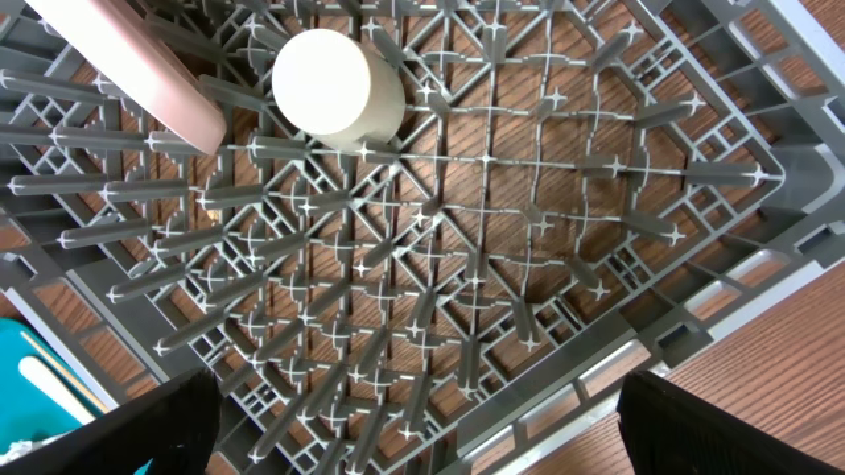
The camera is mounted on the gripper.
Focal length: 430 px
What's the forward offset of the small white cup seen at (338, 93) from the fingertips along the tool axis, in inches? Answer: 7.0 inches
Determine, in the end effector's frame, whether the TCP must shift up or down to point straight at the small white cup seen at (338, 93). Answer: up
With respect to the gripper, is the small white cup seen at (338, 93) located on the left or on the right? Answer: left
